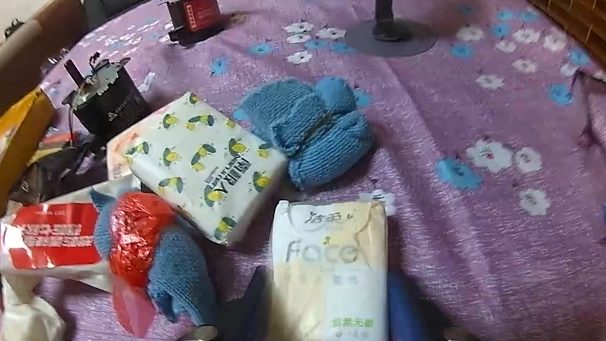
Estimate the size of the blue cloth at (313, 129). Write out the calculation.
Real span ≈ 5.5 cm
Edge pixels: (284, 79), (340, 174)
Span in pixels = √((340 - 284)² + (174 - 79)²) = 110 px
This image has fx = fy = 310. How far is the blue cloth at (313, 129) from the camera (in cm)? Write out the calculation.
Depth = focal length × real span / span in pixels = 310 × 5.5 / 110 = 15.5 cm
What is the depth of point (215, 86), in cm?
23.5
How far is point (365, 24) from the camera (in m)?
0.265
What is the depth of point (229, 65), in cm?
25.1
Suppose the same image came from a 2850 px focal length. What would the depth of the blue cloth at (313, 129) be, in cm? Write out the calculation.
Depth = focal length × real span / span in pixels = 2850 × 5.5 / 110 = 142.5 cm
